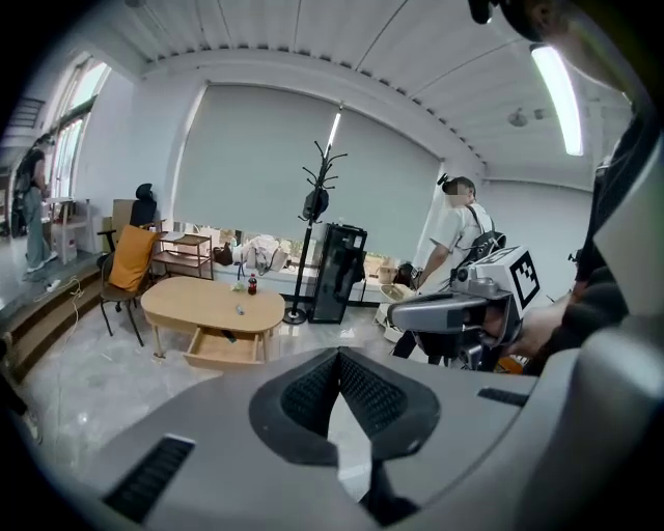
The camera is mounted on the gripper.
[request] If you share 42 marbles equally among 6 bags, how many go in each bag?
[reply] Each bag gets 7 marbles, because 42 divided by 6 is 7.
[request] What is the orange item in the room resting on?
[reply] The orange item is draped over a chair with dark legs.
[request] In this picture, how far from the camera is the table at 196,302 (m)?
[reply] About 0.79 metres.
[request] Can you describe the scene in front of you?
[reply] You are looking through a wide-angle lens at a bright room with pale walls and large blinds over the windows. A light wooden table with an open drawer stands on the floor, with a chair, a coat rack and a dark cabinet around it. A few people are in the room, and gripper jaws are visible in the foreground.
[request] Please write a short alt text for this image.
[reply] Fisheye view past dark gripper jaws into a bright room with wooden furniture and several people.
